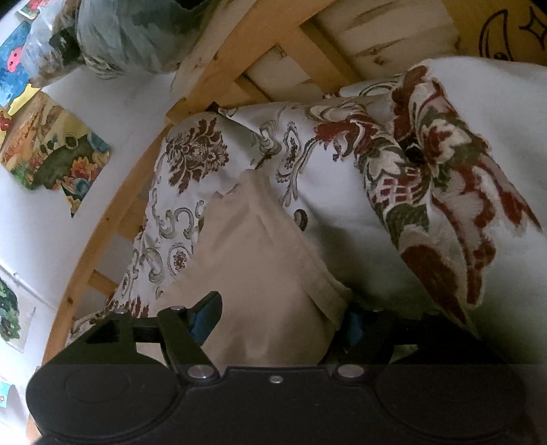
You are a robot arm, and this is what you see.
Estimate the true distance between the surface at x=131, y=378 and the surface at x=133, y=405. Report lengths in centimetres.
1.0 cm
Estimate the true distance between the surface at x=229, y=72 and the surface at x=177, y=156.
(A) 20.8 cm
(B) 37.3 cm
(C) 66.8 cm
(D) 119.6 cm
(A)
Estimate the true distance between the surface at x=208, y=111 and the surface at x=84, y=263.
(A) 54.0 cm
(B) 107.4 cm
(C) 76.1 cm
(A)
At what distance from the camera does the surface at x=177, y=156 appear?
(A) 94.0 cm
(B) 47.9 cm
(B)
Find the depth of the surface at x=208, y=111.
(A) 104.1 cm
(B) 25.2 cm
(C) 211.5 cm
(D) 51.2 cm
(D)
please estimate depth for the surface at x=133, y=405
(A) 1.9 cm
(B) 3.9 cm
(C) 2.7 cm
(B)
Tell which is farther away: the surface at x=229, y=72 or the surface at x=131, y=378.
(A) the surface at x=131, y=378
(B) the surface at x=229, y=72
(B)
